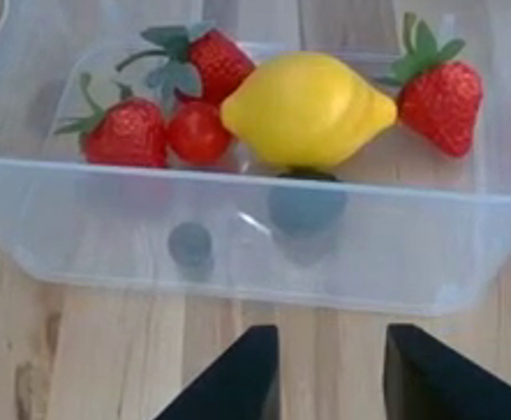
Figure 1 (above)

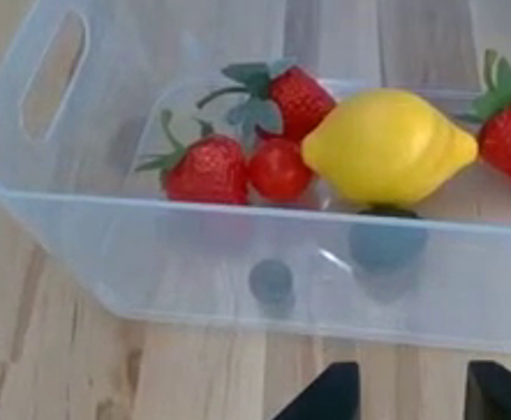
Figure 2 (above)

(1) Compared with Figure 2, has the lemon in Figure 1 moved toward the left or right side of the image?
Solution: left
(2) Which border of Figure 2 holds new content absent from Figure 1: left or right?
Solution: left
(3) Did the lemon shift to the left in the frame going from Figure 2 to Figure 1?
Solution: yes
